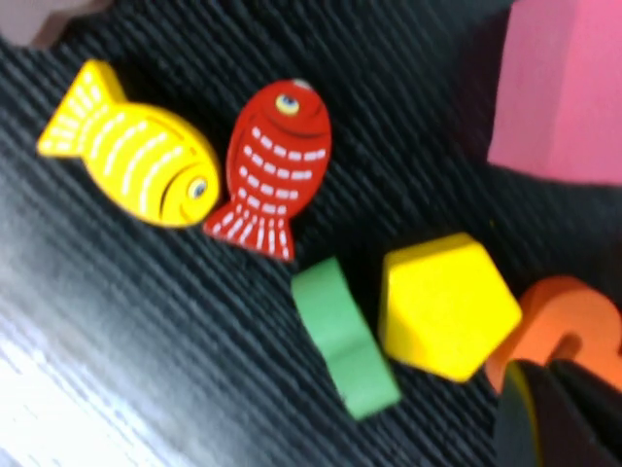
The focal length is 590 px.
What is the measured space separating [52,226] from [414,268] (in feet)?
0.300

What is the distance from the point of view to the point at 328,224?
0.506 feet

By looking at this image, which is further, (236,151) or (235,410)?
(235,410)

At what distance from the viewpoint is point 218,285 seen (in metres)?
0.156

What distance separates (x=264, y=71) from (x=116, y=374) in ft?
0.294

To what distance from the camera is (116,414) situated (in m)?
0.163

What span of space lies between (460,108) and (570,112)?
0.034 meters

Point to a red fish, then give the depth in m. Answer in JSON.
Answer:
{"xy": [270, 170], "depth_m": 0.138}

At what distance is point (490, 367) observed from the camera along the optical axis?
6.20 inches

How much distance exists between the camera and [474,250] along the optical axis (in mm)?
142

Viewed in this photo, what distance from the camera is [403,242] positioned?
0.156 meters

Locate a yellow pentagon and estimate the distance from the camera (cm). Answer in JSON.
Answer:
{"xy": [442, 306], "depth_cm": 14.3}

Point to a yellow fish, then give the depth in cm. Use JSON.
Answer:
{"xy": [131, 157], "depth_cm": 13.5}

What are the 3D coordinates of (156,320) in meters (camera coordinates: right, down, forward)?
(-0.039, 0.021, 0.158)

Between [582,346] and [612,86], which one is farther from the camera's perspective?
[582,346]

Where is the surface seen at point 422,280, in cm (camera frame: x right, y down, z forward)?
(2.9, 1.0, 14.3)

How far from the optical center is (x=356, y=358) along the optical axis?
13.8cm

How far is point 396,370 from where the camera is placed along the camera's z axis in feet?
0.541

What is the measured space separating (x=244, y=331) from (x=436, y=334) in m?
0.051
